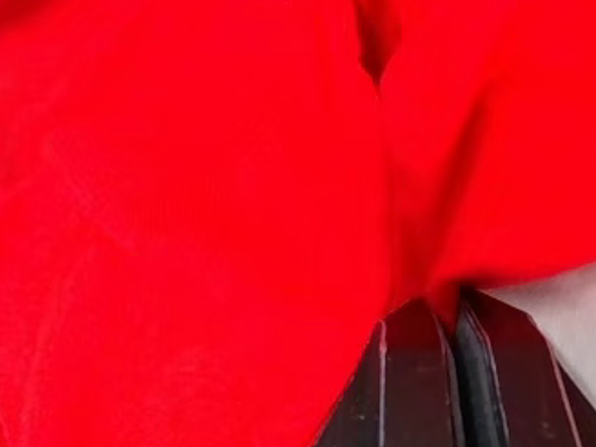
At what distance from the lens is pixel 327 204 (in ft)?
0.352

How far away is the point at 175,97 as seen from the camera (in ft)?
0.487

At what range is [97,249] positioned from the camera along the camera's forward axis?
0.148 metres

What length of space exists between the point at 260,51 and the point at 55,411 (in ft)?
0.255

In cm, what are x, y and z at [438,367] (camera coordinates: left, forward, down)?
(-1.4, 6.9, 1.4)

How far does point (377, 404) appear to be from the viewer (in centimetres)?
6.6

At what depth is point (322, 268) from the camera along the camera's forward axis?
0.106 meters

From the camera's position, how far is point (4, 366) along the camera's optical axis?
0.165 m

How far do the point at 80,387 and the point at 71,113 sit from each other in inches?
2.59

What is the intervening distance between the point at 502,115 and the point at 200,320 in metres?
0.061

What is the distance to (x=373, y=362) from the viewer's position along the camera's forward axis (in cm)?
7.2

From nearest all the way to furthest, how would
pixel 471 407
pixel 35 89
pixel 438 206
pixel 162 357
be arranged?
pixel 471 407
pixel 438 206
pixel 162 357
pixel 35 89

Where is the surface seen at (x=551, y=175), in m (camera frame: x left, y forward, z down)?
(-0.031, 0.085, -0.006)

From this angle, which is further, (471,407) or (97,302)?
(97,302)

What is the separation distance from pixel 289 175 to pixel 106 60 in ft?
0.244

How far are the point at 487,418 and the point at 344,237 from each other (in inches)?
1.72

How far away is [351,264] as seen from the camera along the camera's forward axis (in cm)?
10.2

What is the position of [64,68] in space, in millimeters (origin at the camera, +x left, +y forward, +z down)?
(55, 182, -37)

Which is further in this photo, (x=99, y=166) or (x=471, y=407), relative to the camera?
(x=99, y=166)

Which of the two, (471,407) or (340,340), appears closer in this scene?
(471,407)

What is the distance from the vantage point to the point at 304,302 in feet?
0.354

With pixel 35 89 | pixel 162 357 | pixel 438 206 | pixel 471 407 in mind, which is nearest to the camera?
pixel 471 407
